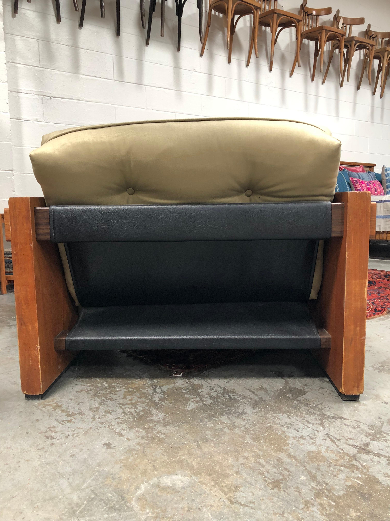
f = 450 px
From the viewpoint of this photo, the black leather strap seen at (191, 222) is 1101 millimetres away.
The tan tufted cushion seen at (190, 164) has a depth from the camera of 1072 millimetres.
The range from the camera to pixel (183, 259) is 1252 millimetres.
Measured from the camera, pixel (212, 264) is 1263 millimetres away.
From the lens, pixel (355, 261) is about 1112 millimetres away.
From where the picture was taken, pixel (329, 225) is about 1110 millimetres away.
